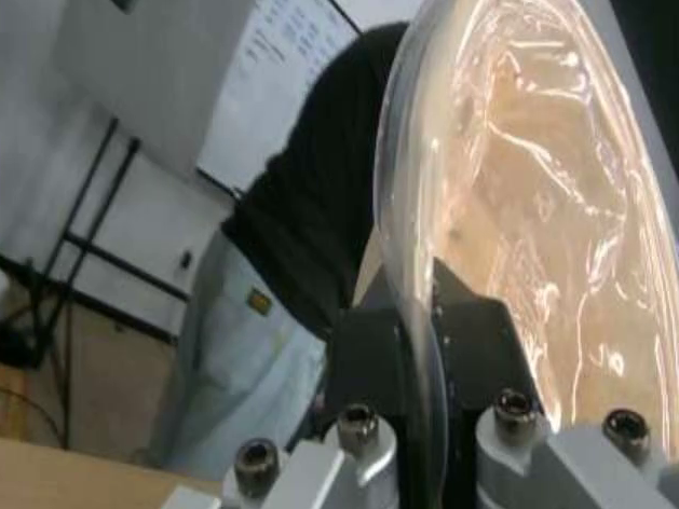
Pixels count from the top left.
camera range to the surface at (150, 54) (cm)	148
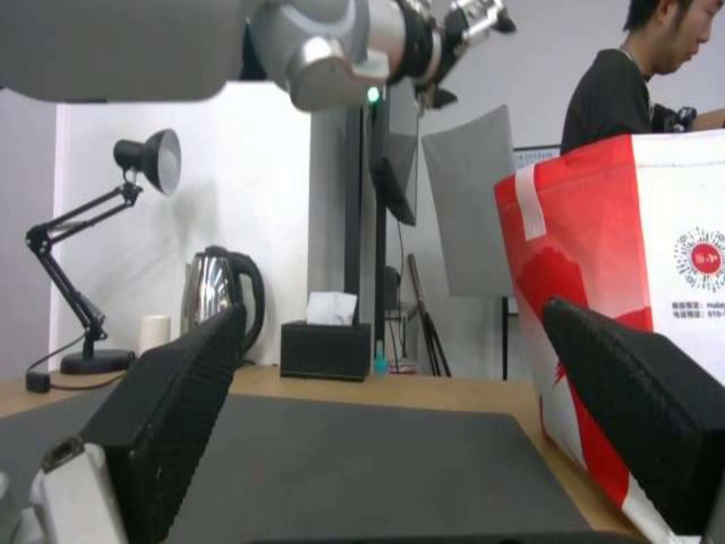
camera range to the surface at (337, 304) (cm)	92
